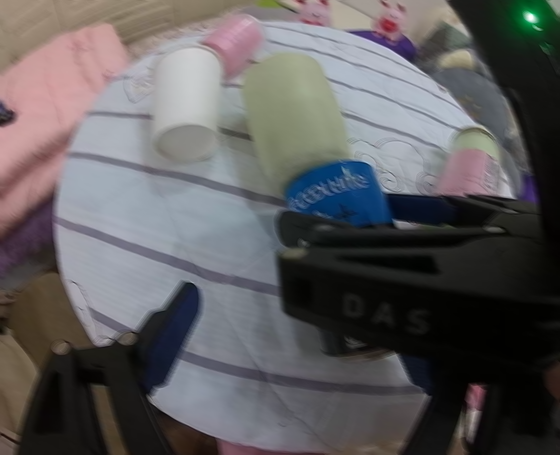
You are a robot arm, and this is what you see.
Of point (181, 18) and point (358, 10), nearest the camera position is point (358, 10).
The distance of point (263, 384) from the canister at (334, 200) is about 122 mm.
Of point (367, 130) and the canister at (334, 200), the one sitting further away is point (367, 130).
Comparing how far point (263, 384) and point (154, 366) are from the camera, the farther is point (263, 384).
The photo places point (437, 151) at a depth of 246 mm.
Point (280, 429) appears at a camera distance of 129 mm.
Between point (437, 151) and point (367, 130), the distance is 92 mm.
